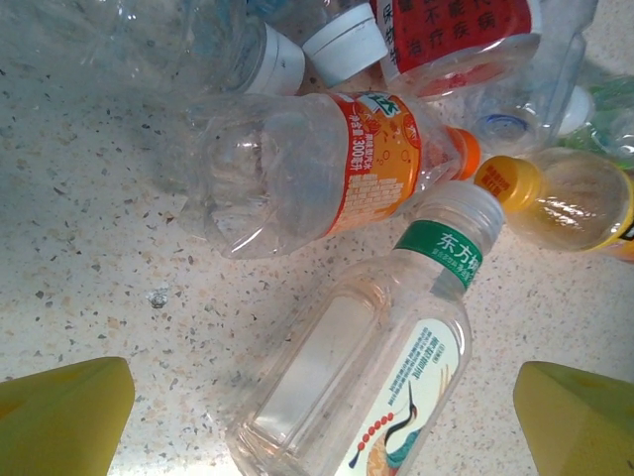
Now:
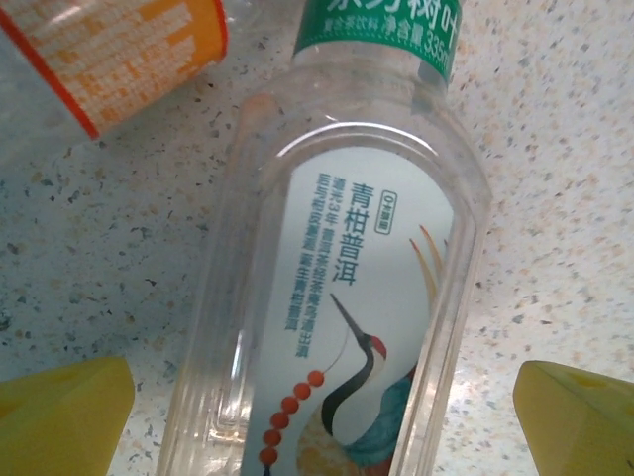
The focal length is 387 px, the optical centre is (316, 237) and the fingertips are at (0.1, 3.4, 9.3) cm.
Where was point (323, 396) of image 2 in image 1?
[389, 426]
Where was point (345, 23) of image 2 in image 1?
[443, 256]
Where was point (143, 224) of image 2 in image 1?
[267, 280]
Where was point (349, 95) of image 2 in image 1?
[441, 294]
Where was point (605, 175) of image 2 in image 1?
[485, 359]
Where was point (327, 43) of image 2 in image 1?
[432, 259]
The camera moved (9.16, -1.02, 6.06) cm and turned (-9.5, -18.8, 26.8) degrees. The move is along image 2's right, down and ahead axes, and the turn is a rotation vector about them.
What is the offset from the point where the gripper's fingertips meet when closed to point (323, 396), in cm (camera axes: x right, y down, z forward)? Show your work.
Same point in image 1: (389, 426)
Lens distortion: small
Without the rotation = (389, 426) rotated by (9.5, 18.8, -26.8) degrees = (596, 289)
Shift in x = 596 - 323 = 273 px
Pixels from centre = 596 - 316 = 280 px
Depth = (focal length * move right - pixels from centre * move ahead) / shift = (387 * 9.16 - 280 * 6.06) / 273 = (3544.92 - 1696.8) / 273 = 1848.12 / 273 = 6.8 cm
Right of the camera = (x - centre x) * depth / focal length = (323 - 316) * 6.8 / 387 = 0.1 cm
Down from the camera = (y - centre y) * depth / focal length = (396 - 237) * 6.8 / 387 = 2.8 cm
From the fingertips = (right, down, depth) - fingertips = (0.1, 2.8, 6.8) - (0.1, 3.4, 9.3) = (0.0, -0.6, -2.5) cm
Between the fingers? maybe
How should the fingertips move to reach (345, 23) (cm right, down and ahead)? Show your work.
Same point in image 1: (443, 256)
Lens distortion: small
Without the rotation = (443, 256) rotated by (9.5, 18.8, -26.8) degrees = (584, 85)
Shift in x = 584 - 345 = 239 px
Pixels from centre = 584 - 316 = 268 px
Depth = (focal length * move right - pixels from centre * move ahead) / shift = (387 * 9.16 - 268 * 6.06) / 239 = (3544.92 - 1624.08) / 239 = 1920.84 / 239 = 8.0 cm
Right of the camera = (x - centre x) * depth / focal length = (345 - 316) * 8.0 / 387 = 0.6 cm
Down from the camera = (y - centre y) * depth / focal length = (23 - 237) * 8.0 / 387 = -4.4 cm
From the fingertips = (right, down, depth) - fingertips = (0.6, -4.4, 8.0) - (0.1, 3.4, 9.3) = (0.5, -7.8, -1.3) cm
Between the fingers? no
